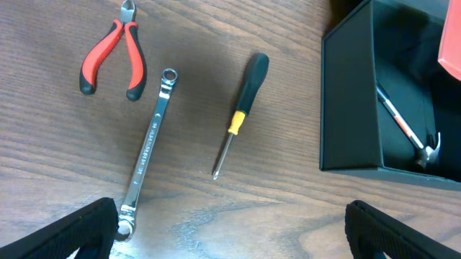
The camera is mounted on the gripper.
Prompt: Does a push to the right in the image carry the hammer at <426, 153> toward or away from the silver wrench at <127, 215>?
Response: Away from.

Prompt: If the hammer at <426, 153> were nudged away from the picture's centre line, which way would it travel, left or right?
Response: Right.

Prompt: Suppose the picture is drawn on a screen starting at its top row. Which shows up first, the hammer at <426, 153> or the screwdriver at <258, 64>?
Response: The screwdriver.

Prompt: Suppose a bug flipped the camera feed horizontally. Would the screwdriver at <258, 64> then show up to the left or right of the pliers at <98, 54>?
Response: Left.

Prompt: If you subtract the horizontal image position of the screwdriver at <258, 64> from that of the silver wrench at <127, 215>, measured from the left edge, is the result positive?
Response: No.

